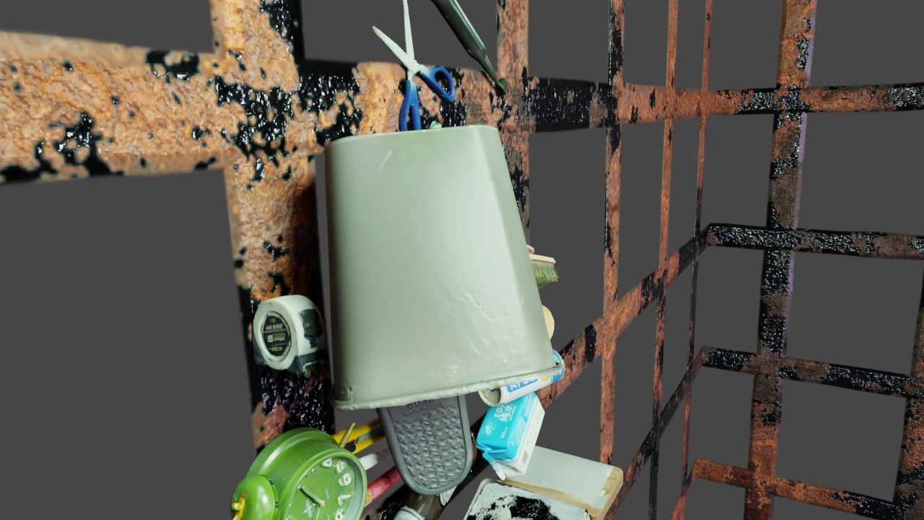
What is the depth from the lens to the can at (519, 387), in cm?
96.2
